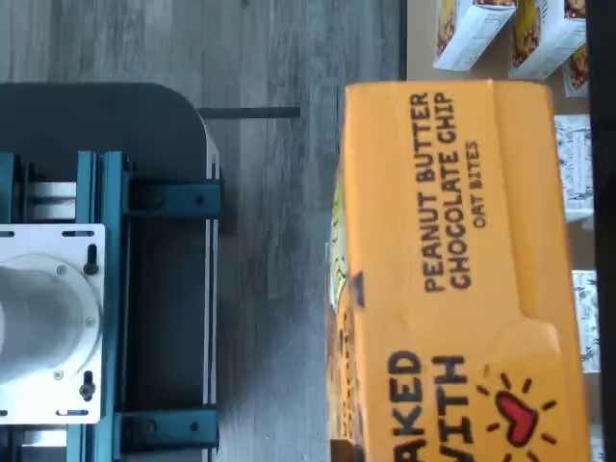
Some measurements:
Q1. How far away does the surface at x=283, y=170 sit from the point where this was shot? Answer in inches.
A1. About 38.5 in.

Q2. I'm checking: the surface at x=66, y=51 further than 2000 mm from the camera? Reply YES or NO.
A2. NO

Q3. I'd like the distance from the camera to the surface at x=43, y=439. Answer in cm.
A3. 62.0 cm, roughly.

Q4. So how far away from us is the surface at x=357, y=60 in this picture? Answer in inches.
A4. Approximately 39.4 in.

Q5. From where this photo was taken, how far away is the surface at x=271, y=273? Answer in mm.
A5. Roughly 958 mm.

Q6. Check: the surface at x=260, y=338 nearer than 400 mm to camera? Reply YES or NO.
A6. NO

